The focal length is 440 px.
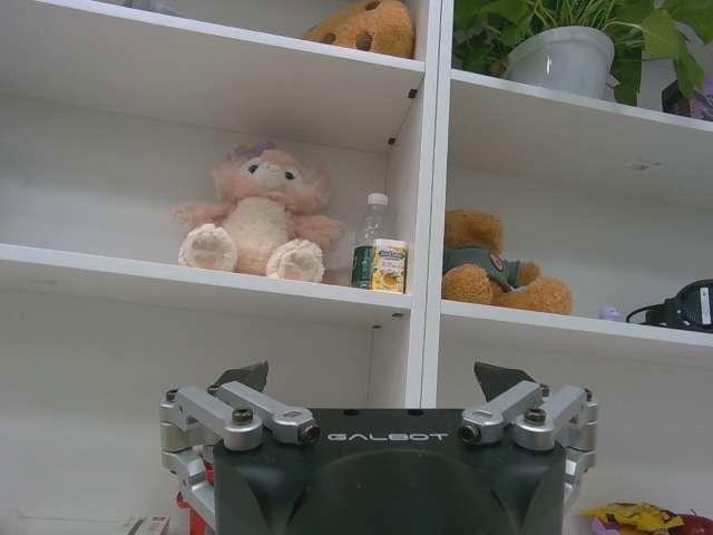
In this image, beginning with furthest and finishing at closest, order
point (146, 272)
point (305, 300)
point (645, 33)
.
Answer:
point (645, 33) → point (305, 300) → point (146, 272)

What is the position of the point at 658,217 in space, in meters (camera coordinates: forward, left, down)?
(0.917, -0.654, -0.110)

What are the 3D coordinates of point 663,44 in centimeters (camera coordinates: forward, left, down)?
(59.9, -43.2, -31.2)

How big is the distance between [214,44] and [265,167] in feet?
0.598

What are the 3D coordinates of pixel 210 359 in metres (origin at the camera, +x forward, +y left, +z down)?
(0.716, 0.231, 0.148)

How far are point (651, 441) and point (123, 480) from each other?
2.977ft

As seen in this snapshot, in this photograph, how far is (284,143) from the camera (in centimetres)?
82.5

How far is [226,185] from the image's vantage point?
0.688 m

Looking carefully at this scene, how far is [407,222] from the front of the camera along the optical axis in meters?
0.617

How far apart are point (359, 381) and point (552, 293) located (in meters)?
0.338

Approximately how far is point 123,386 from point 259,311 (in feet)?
0.828

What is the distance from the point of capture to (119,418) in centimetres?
67.6

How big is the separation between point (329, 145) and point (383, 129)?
0.388 ft

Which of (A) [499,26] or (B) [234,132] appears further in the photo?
(B) [234,132]

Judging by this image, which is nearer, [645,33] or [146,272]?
[146,272]

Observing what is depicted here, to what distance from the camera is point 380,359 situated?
0.683m

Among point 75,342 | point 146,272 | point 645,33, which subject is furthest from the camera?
point 75,342

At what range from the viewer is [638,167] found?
2.645ft

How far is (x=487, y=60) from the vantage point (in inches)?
29.82

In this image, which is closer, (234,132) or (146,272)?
(146,272)

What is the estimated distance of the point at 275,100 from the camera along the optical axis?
2.357ft

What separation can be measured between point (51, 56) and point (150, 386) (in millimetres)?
531

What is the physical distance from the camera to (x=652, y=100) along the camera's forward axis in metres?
0.940
